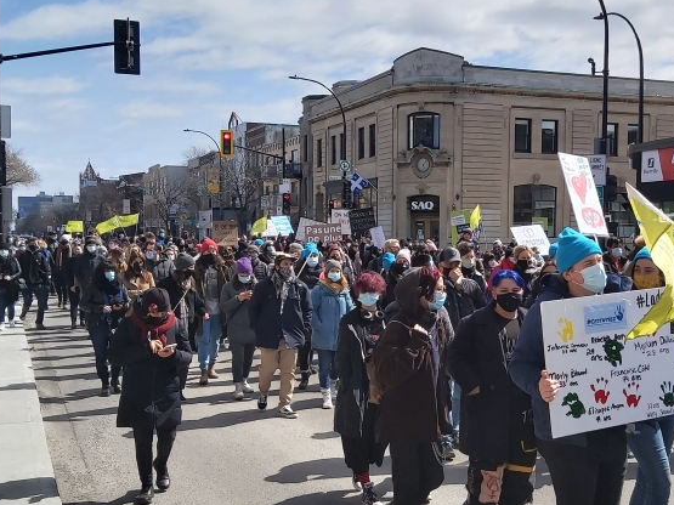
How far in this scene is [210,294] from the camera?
1310cm

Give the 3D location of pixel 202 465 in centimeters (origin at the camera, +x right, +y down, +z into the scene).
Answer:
(-119, 190, 816)

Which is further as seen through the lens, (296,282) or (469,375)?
(296,282)

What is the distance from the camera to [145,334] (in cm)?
696

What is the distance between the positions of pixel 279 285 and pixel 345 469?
3055 mm

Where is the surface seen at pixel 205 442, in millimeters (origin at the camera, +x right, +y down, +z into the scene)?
(-1293, 1884, 9080)

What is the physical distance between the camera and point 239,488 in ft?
24.2

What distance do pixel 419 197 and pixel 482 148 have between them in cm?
416

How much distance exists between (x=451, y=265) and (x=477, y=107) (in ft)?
128

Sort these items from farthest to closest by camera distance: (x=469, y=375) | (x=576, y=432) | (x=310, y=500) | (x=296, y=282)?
(x=296, y=282) → (x=310, y=500) → (x=469, y=375) → (x=576, y=432)

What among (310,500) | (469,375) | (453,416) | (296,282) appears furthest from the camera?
(296,282)

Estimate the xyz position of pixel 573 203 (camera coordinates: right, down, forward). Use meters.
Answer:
(2.29, -0.48, 8.68)

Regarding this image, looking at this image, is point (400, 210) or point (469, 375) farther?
point (400, 210)

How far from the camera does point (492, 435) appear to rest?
5478mm

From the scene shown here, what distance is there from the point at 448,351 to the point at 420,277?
494 millimetres

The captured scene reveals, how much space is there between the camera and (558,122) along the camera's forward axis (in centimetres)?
4831

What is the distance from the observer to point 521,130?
48095mm

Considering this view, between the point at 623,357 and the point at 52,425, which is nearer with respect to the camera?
the point at 623,357

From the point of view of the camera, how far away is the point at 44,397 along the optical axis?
11.8 meters

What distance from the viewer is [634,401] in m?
4.74

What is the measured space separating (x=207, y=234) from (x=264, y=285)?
36.4 m

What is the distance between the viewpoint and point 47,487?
717cm

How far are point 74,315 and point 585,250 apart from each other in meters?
17.2
